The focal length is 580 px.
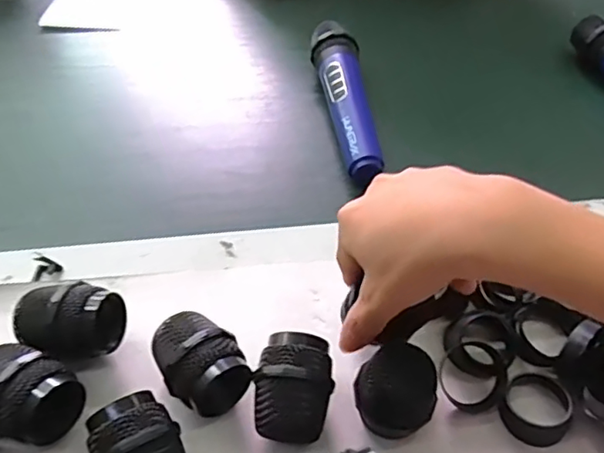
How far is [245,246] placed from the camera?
45.2 centimetres

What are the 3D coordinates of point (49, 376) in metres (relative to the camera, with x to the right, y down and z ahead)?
(-0.143, 0.085, 0.335)

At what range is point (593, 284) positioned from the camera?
0.236 metres

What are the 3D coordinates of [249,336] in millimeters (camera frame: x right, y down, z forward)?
(-36, 77, 406)

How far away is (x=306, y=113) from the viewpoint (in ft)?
1.893

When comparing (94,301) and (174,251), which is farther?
(174,251)

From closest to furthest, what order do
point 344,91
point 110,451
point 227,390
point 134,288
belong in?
point 110,451
point 227,390
point 134,288
point 344,91

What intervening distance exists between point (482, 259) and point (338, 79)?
0.340 meters

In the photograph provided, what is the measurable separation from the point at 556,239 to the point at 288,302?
8.81 inches

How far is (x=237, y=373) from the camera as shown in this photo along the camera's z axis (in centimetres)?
34.8

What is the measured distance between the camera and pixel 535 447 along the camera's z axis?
360mm

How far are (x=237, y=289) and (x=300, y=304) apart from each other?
4.8cm

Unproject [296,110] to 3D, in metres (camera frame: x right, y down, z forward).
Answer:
(-0.005, -0.117, 0.584)

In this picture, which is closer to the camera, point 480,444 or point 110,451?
point 110,451

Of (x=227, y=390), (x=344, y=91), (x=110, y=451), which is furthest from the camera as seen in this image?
(x=344, y=91)

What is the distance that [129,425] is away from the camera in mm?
314

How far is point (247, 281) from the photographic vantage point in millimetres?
435

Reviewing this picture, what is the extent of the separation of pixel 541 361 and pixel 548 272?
0.555ft

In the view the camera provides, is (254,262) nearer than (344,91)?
Yes

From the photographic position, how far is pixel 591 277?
0.771 ft

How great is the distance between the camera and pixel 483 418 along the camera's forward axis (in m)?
0.370

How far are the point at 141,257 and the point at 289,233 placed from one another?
113 mm

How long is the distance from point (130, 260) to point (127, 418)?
146 mm
